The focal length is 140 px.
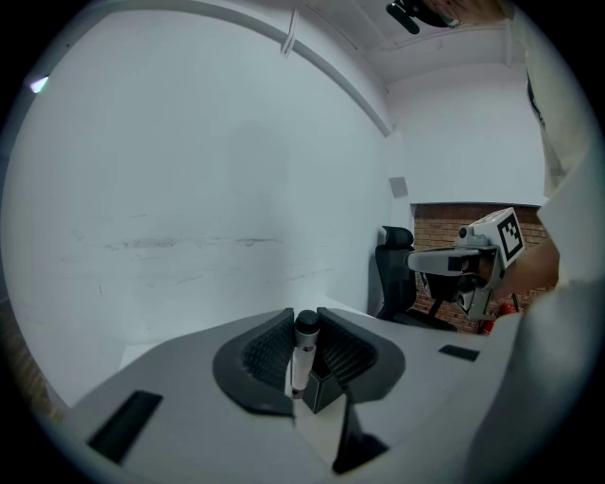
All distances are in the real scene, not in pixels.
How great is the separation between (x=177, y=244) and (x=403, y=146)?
1.860m

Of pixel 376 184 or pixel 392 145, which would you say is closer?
pixel 376 184

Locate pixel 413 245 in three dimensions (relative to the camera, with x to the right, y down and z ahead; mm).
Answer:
(1199, 56, 1321)

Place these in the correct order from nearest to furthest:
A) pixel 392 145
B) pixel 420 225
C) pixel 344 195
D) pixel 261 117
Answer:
pixel 261 117
pixel 344 195
pixel 392 145
pixel 420 225

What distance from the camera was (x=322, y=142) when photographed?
598mm

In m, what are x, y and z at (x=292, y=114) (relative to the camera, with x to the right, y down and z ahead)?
(-0.042, -0.520, 0.479)

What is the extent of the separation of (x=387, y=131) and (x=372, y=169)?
2.175ft

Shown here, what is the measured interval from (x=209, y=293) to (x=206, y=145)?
42.4cm

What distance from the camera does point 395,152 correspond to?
3.779ft

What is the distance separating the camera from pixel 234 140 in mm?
361

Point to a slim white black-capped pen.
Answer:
(301,364)

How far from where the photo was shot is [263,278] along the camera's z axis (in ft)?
1.515

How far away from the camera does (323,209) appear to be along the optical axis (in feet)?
2.056

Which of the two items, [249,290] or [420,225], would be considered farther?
[420,225]

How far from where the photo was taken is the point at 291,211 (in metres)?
0.517

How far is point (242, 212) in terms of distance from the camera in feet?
1.328

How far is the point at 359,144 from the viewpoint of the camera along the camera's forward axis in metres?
0.819

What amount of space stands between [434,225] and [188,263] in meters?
1.855
